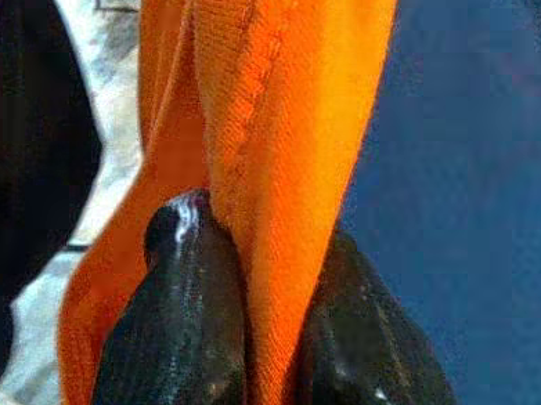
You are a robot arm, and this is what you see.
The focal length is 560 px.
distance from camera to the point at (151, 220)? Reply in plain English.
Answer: The distance between the lens and the point at (151, 220) is 7.9 cm.
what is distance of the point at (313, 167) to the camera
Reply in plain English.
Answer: The camera is separated from the point at (313, 167) by 6.5 cm.
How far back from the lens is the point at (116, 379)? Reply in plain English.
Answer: From where the picture was taken, the point at (116, 379) is about 5.8 cm away.
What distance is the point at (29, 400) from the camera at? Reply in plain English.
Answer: The depth of the point at (29, 400) is 79.7 cm.
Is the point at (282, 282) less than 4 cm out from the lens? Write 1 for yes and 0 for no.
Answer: 0
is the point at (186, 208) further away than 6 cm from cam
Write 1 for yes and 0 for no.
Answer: 1
